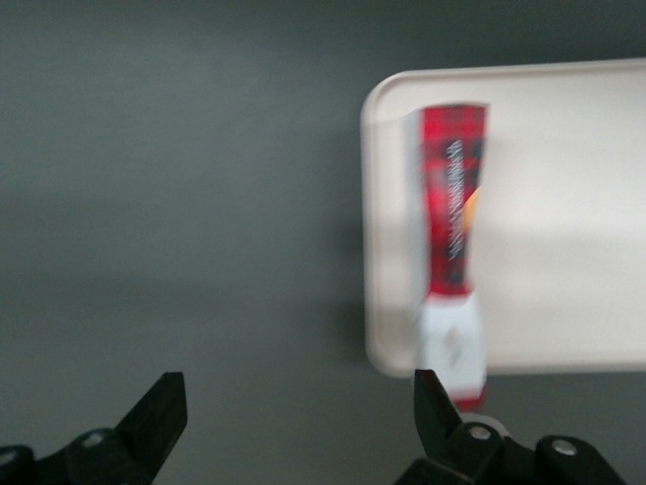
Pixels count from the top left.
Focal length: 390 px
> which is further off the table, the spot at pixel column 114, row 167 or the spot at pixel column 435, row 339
spot at pixel column 435, row 339
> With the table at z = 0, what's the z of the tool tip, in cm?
19.8
